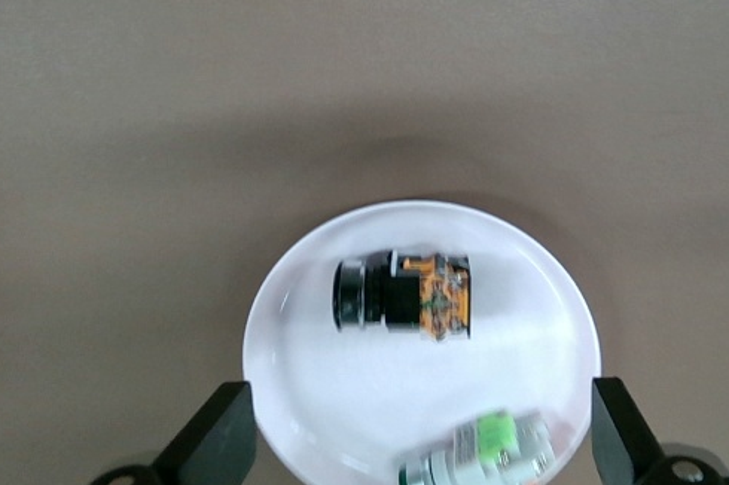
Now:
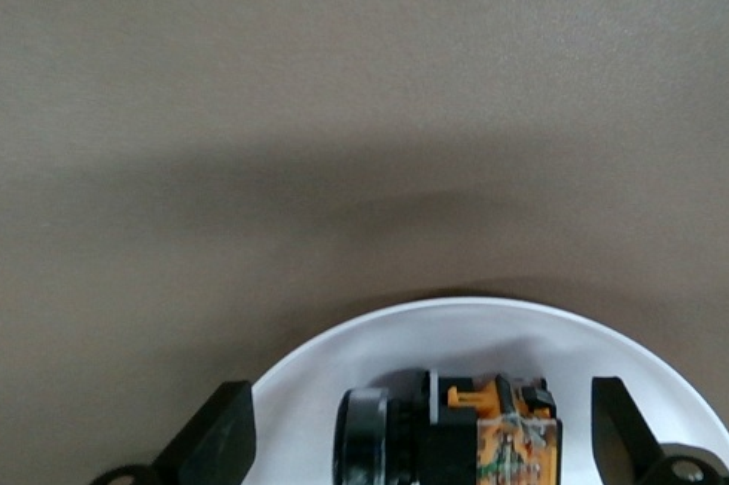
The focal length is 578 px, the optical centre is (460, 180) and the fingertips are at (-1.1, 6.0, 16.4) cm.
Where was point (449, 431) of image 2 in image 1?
[402, 280]
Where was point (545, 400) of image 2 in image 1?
[464, 267]
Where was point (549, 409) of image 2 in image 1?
[466, 271]
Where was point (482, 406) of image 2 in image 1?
[424, 269]
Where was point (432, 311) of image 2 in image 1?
[395, 210]
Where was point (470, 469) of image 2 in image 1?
[416, 304]
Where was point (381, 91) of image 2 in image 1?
[359, 70]
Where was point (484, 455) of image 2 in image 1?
[424, 296]
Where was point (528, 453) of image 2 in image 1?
[451, 294]
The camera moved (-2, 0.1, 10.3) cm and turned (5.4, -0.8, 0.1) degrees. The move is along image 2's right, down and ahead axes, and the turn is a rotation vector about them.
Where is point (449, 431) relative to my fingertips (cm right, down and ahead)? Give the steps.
In image 1: (402, 280)
Lens distortion: small
With the camera's turn undone = (402, 280) rotated by (-5.4, 0.8, -0.1) degrees = (409, 337)
Disparity in y = 337 - 431 = -94 px
Pixels from centre = 337 - 180 = 157 px
Depth = (focal length * move down - pixels from centre * move ahead) / disparity = (578 * 0.1 - 157 * 10.3) / (-94) = (57.8 - 1617.1) / (-94) = -1559.3 / (-94) = 16.6 cm
Right of the camera = (x - centre x) * depth / focal length = (449 - 460) * 16.6 / 578 = -0.3 cm
Down from the camera = (y - centre y) * depth / focal length = (431 - 180) * 16.6 / 578 = 7.2 cm
From the fingertips = (right, down, depth) - fingertips = (-0.3, 7.2, 16.6) - (-1.1, 6.0, 16.4) = (0.8, 1.2, 0.2) cm
If I closed now, would that point be between the fingertips? maybe
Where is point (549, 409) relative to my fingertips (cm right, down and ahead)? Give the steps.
In image 1: (466, 271)
Lens distortion: small
With the camera's turn undone = (466, 271) rotated by (-5.4, 0.8, -0.1) degrees = (474, 328)
Disparity in y = 328 - 409 = -81 px
Pixels from centre = 328 - 180 = 148 px
Depth = (focal length * move down - pixels from centre * move ahead) / disparity = (578 * 0.1 - 148 * 10.3) / (-81) = (57.8 - 1524.4) / (-81) = -1466.6 / (-81) = 18.1 cm
Right of the camera = (x - centre x) * depth / focal length = (549 - 460) * 18.1 / 578 = 2.8 cm
Down from the camera = (y - centre y) * depth / focal length = (409 - 180) * 18.1 / 578 = 7.2 cm
From the fingertips = (right, down, depth) - fingertips = (2.8, 7.2, 18.1) - (-1.1, 6.0, 16.4) = (3.9, 1.2, 1.7) cm
If I closed now, would that point be between the fingertips? maybe
